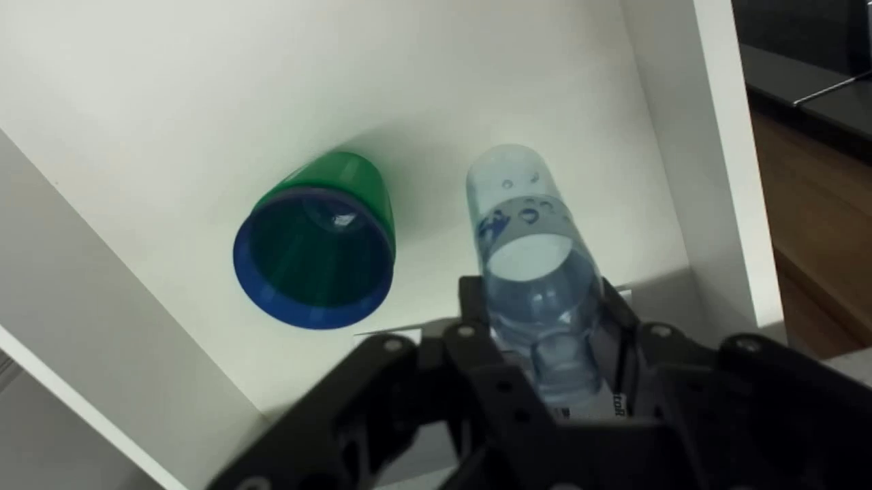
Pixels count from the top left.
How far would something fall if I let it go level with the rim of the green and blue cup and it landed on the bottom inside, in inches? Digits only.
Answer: 3.3
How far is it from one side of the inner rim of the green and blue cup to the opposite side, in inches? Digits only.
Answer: 2.9
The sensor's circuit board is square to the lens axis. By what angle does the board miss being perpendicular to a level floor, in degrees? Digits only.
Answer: 60
